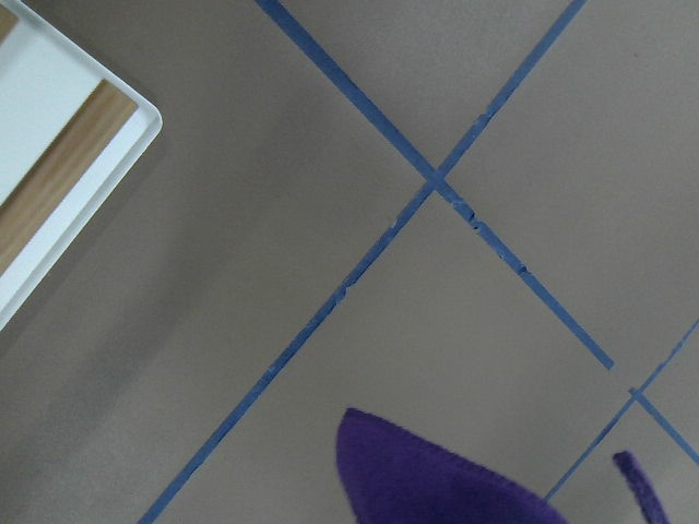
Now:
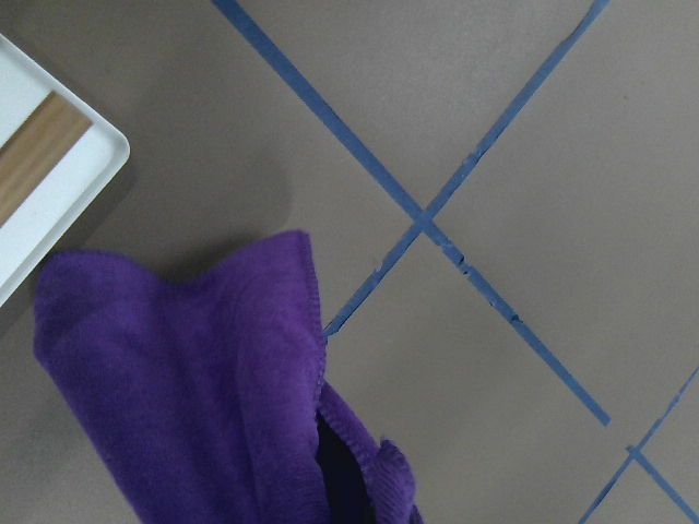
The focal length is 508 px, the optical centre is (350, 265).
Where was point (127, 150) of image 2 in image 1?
[160, 121]
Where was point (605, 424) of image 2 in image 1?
[609, 368]
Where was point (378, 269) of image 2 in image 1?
[392, 226]
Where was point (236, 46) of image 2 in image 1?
[257, 19]
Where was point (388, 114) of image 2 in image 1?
[401, 78]
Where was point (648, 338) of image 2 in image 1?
[652, 288]
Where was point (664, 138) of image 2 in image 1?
[675, 93]
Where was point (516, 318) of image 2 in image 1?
[524, 269]
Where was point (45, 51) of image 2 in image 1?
[85, 33]
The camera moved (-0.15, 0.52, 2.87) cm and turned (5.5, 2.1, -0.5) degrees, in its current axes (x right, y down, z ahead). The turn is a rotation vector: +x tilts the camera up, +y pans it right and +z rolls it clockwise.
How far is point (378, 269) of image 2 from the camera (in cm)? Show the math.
Match in image 1: (392, 226)
Lens distortion: small
With the camera's turn undone = (392, 226) rotated by (-5.5, -2.1, 0.5) degrees = (373, 275)
Parallax in y = 275 - 269 = 6 px, too small to triangulate
Depth by eye ≈ 35.5 cm
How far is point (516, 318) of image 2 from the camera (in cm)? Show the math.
Match in image 1: (524, 269)
Lens distortion: small
With the camera's turn undone = (524, 269) rotated by (-5.5, -2.1, 0.5) degrees = (504, 319)
Parallax in x = 504 - 516 = -12 px
Pixels from centre = 504 - 350 = 154 px
Depth = (focal length × move right - pixels from centre × move ahead) / parallax = (508 × (-0.15) - 154 × 2.87) / (-12) = (-76.2 - 441.98) / (-12) = -518.18 / (-12) = 43.2 cm
